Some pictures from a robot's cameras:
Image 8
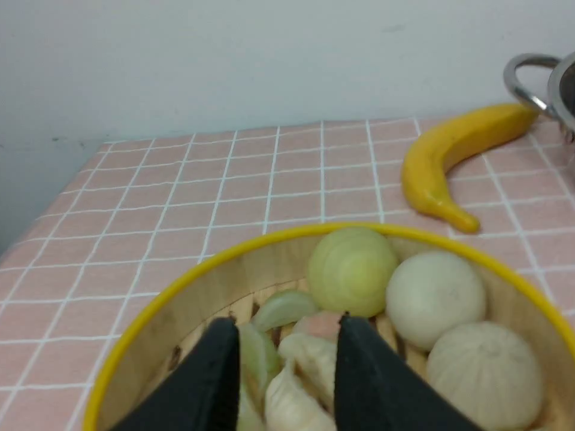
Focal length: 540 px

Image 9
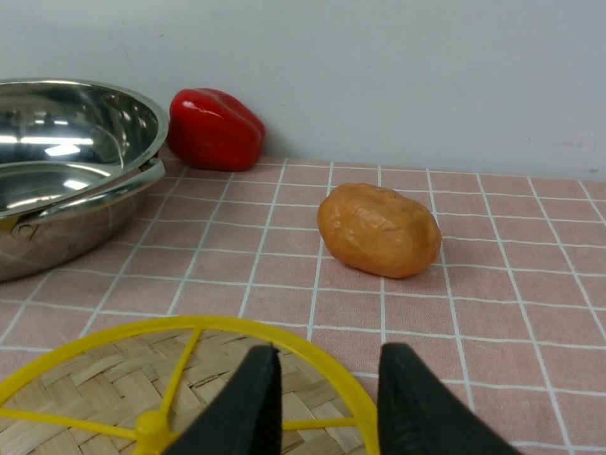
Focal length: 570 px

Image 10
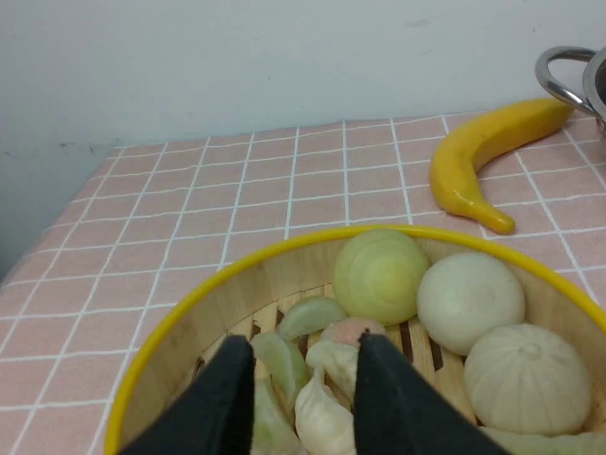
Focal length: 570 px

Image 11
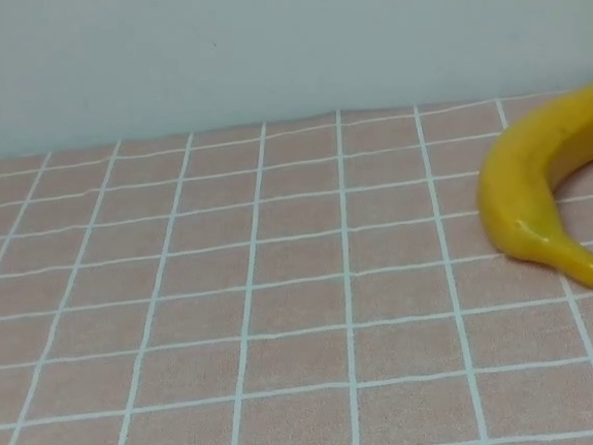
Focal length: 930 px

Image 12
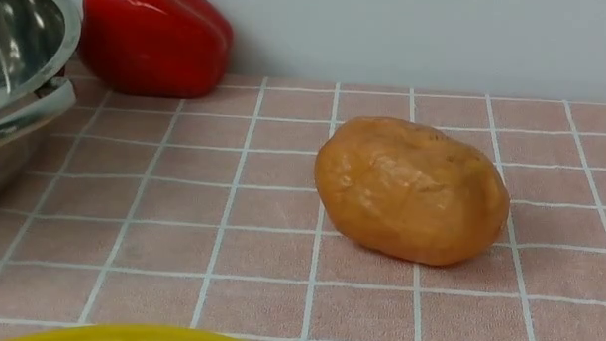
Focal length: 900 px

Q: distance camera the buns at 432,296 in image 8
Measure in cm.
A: Roughly 29.5 cm
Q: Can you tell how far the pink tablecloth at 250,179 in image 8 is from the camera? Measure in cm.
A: Roughly 52.5 cm
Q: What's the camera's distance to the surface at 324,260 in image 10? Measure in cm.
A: Roughly 36.9 cm
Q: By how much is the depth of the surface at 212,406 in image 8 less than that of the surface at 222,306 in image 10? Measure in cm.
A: 27.1 cm
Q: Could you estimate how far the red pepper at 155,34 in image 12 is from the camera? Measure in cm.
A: Roughly 50.0 cm
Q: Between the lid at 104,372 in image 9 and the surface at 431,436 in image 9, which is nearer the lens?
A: The surface at 431,436 in image 9
